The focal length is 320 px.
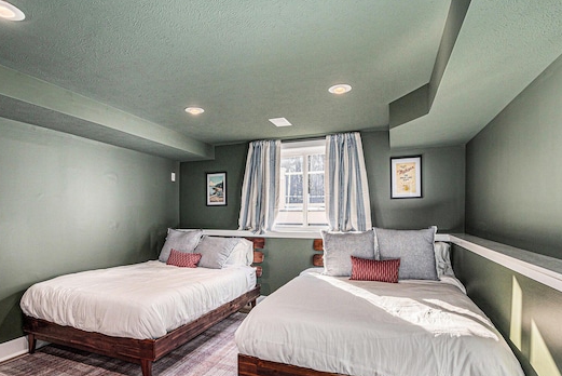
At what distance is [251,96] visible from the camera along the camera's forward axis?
3.00 m

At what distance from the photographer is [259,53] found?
217cm

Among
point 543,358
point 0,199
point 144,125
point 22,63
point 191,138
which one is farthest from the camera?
point 191,138

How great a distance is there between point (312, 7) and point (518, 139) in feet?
5.53

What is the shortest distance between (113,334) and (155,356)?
0.39 metres

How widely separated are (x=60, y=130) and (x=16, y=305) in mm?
1769

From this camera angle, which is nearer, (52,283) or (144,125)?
(52,283)

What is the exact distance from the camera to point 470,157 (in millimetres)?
3774

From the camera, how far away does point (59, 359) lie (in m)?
2.79

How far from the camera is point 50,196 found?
3241mm

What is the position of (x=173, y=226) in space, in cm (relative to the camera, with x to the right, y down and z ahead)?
(-177, 63, 517)

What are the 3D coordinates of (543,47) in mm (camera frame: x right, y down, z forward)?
(1237, -665, 1636)

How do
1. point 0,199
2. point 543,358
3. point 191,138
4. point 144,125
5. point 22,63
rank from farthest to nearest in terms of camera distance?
point 191,138, point 144,125, point 0,199, point 22,63, point 543,358

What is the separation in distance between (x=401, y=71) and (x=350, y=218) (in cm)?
218

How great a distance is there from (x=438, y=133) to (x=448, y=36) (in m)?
1.79

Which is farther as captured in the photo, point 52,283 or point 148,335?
point 52,283

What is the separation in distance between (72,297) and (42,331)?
0.55 metres

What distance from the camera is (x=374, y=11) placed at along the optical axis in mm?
1742

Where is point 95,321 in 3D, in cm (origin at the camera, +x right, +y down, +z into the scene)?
(-151, 109, 252)

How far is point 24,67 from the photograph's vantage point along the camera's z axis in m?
2.28

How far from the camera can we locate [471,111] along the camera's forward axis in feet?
8.90

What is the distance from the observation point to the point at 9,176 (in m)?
2.88
